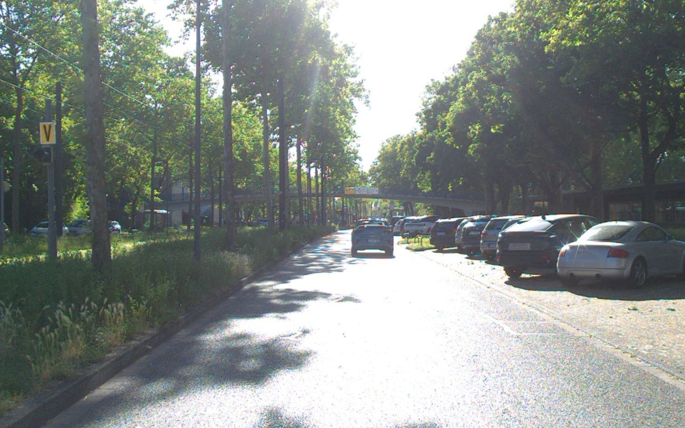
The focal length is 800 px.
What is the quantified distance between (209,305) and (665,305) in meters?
7.57

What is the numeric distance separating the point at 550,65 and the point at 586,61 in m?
4.87

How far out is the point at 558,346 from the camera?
9853 millimetres

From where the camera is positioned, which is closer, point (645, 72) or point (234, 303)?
point (234, 303)

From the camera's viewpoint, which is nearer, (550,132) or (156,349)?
(156,349)

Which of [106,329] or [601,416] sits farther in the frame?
[106,329]

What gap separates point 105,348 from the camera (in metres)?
8.20

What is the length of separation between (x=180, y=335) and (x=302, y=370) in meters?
2.89

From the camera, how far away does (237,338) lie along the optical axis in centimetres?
1049

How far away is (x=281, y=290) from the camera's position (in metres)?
17.2

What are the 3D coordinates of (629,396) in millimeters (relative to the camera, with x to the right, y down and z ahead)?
(2563, 1552, 7103)

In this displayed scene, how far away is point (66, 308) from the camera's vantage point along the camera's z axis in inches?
321

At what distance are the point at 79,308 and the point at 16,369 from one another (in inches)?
90.2

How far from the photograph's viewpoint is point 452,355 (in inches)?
359

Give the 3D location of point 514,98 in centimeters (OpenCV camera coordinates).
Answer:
(696, -445, 3225)

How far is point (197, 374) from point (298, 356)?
1420mm

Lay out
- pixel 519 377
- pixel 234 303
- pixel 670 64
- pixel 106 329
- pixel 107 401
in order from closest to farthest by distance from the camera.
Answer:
pixel 107 401
pixel 519 377
pixel 106 329
pixel 234 303
pixel 670 64

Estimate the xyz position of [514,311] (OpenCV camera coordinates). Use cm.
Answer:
(293, 159, 1362)

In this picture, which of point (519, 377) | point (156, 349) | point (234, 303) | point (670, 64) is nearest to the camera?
point (519, 377)

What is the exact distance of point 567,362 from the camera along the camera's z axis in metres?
8.68

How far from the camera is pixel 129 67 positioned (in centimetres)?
4506

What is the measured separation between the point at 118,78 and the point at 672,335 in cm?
4180

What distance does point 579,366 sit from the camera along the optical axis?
332 inches
